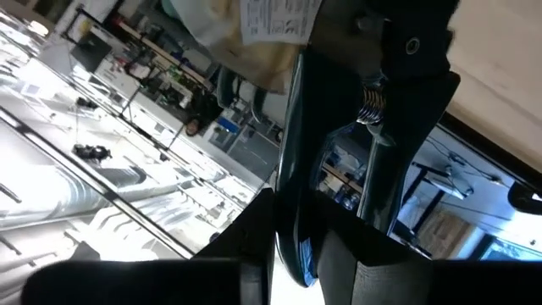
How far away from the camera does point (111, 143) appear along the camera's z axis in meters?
3.610

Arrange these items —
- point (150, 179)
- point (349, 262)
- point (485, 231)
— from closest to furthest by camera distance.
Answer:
point (349, 262) < point (150, 179) < point (485, 231)

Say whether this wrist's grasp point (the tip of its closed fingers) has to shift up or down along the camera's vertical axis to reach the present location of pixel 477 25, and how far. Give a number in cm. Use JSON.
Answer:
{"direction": "up", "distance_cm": 12.8}

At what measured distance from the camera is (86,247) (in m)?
2.711

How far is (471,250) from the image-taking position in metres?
4.164

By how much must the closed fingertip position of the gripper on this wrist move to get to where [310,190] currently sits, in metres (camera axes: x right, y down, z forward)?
(0.003, -0.007, -0.016)

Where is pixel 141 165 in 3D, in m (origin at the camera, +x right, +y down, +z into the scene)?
(-1.766, 0.145, 3.694)

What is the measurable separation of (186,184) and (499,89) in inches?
158.17

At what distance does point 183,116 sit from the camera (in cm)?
369.6

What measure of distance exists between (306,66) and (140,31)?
3.993m

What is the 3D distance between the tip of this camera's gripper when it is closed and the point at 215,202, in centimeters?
414.8

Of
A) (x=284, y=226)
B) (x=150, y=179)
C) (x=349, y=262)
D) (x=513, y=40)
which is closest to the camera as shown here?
(x=349, y=262)

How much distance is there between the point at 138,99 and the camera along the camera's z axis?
363.1 centimetres

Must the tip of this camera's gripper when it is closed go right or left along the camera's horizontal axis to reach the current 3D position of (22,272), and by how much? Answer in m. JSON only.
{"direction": "left", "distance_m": 2.154}

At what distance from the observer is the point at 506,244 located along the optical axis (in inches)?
154.26

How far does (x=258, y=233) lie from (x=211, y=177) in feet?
13.647

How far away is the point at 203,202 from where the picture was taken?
398.7cm

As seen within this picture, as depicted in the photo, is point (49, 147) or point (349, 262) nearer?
point (349, 262)

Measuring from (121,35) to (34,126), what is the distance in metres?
1.477

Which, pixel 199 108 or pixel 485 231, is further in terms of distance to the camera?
pixel 485 231

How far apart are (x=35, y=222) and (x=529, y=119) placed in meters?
3.515

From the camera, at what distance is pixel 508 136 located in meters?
0.335

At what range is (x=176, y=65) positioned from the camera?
3.262m

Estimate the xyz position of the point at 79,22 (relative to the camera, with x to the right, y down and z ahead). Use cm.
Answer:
(-246.6, -168.9, 345.9)

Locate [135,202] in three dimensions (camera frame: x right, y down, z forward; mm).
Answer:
(-1634, 570, 3244)

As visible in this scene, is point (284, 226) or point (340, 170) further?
point (340, 170)

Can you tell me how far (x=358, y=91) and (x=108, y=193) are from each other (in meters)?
3.446
